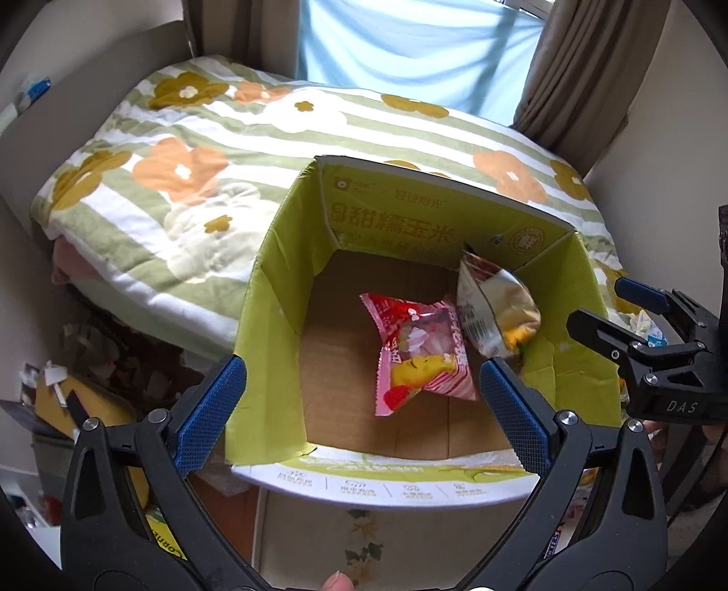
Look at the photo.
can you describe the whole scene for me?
a bedroom with a bed covered in a striped, flower-patterned spread, and a window with curtains behind it. in front of the bed is an open yellow-green cardboard box holding a couple of shiny packets. black gripper parts with blue pads reach in from the edges, and there's some clutter on the floor to the left.

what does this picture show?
an open cardboard box with a couple of snack-like packets inside, seen past black gripper jaws in a bedroom.

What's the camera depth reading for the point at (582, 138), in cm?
93.9 centimeters

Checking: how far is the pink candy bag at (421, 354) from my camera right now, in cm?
22.6 centimeters

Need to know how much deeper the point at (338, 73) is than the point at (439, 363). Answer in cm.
90.6 centimeters

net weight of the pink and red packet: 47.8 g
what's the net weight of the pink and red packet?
it's 47.8 g.

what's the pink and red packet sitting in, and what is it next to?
it's in the open cardboard box, next to another shiny packet.

